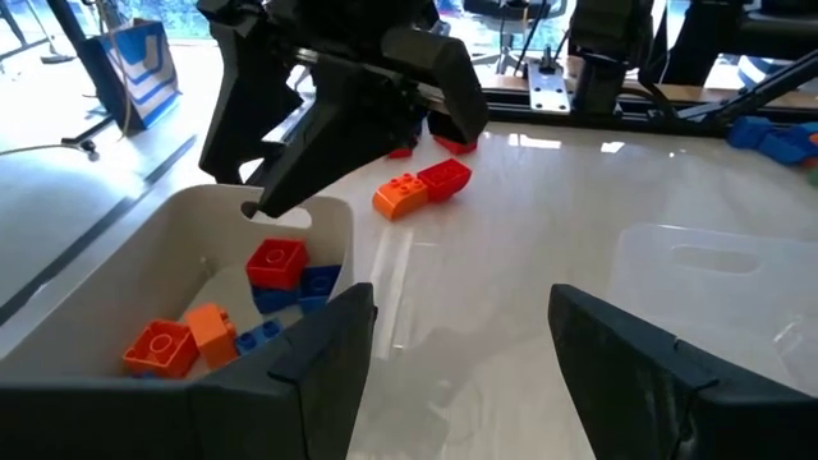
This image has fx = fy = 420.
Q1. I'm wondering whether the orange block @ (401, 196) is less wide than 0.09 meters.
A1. Yes.

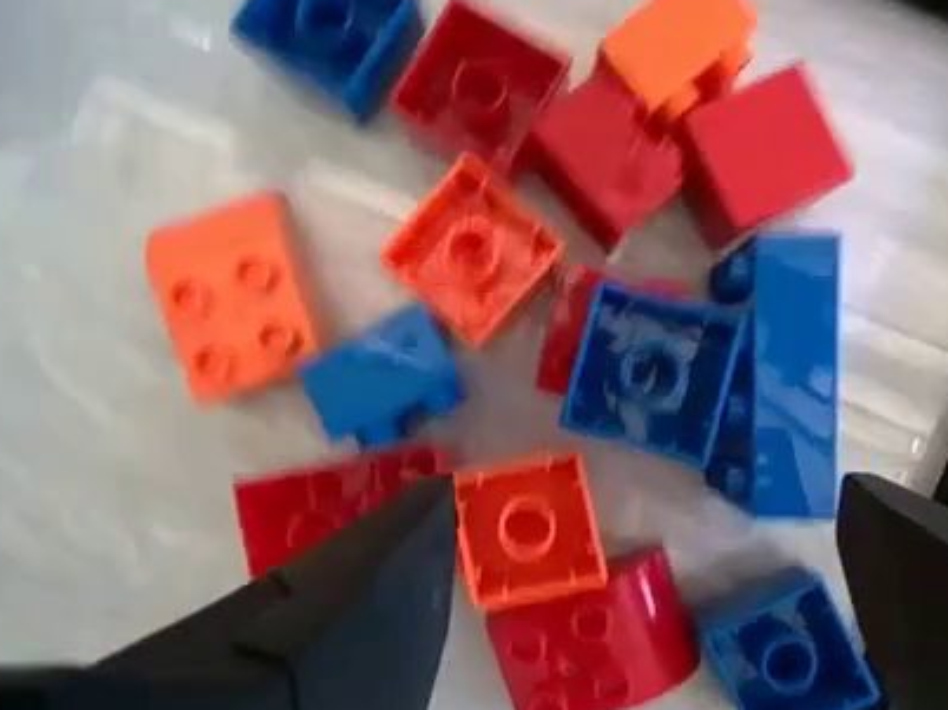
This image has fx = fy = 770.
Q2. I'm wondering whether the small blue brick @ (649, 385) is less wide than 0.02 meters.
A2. No.

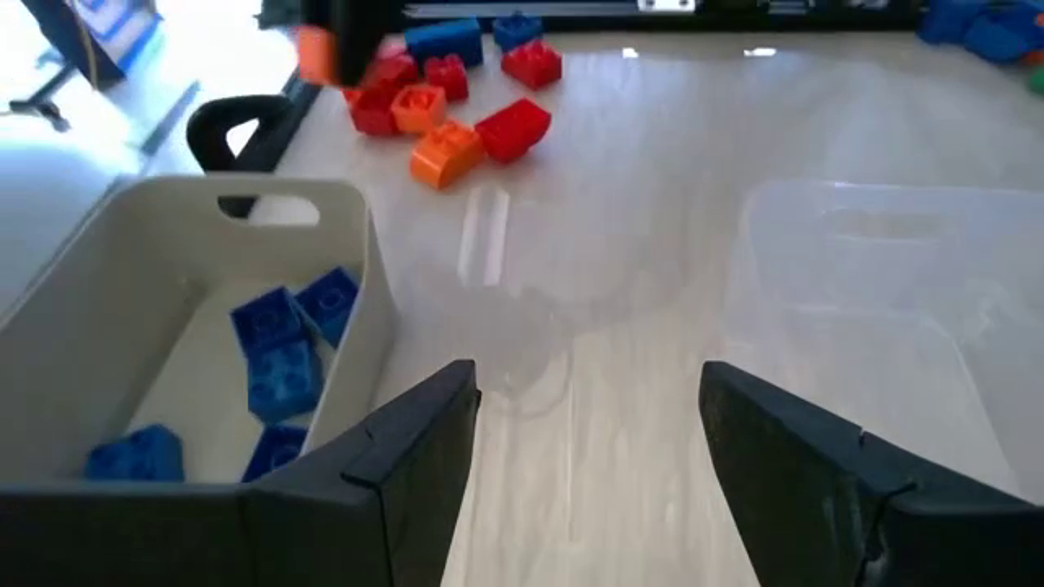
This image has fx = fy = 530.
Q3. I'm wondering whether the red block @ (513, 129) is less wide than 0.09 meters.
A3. Yes.

